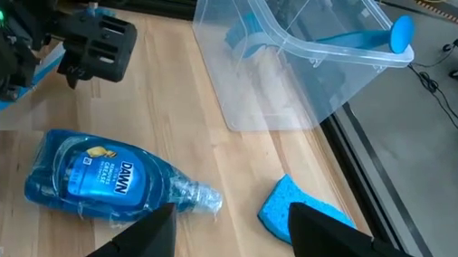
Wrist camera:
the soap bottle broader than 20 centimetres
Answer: no
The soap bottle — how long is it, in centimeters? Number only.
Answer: 16.3
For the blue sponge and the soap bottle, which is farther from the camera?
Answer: blue sponge
